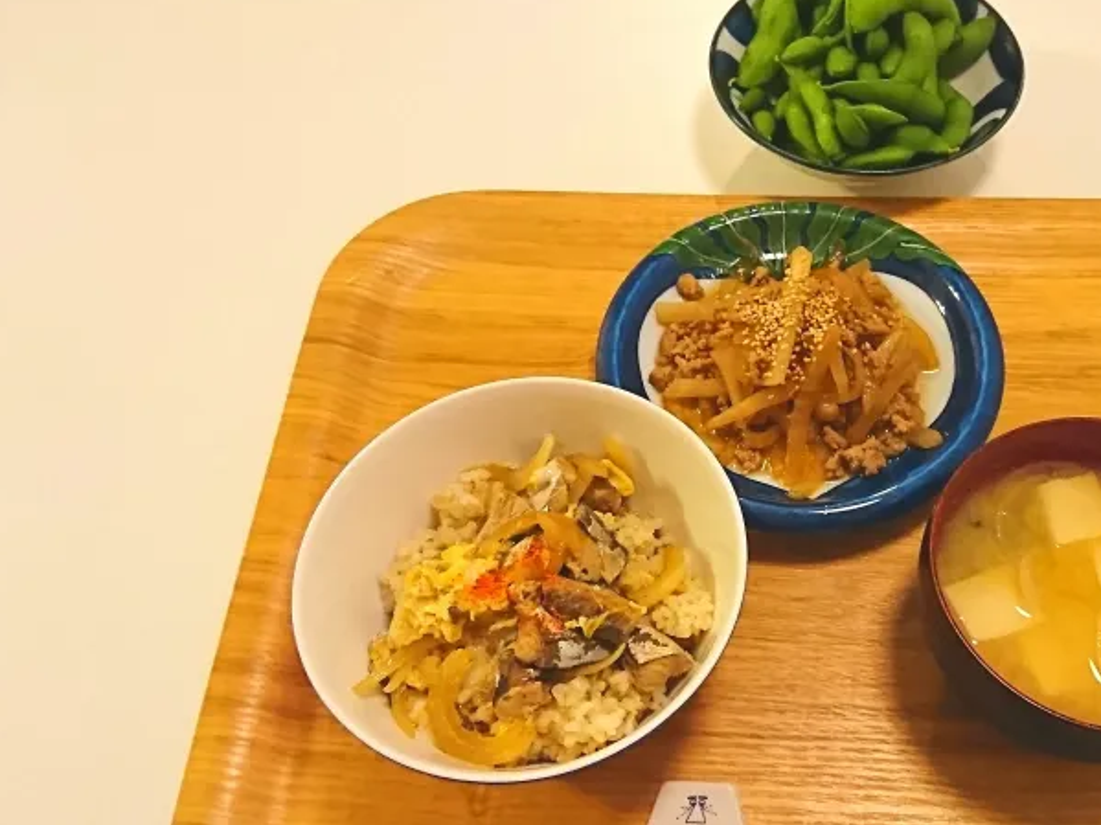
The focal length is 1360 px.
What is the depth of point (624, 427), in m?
0.451
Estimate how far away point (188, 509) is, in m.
0.515
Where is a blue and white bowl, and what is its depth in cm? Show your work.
Pixel: (908, 283)
Endpoints: (640, 261), (993, 419)
Span in pixels = √((993 − 640)² + (419 − 261)²) = 387 px
Actual span ≈ 14.2 cm
Depth = focal length × actual span ÷ span in pixels = 1360 × 14.2 ÷ 387 = 49.9 cm
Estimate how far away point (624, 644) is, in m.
0.414
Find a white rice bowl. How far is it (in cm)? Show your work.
Pixel: (405, 513)
Endpoints: (291, 616), (728, 487)
Span in pixels = √((728 − 291)² + (616 − 487)²) = 456 px
Actual span ≈ 14.5 cm
Depth = focal length × actual span ÷ span in pixels = 1360 × 14.5 ÷ 456 = 43.2 cm
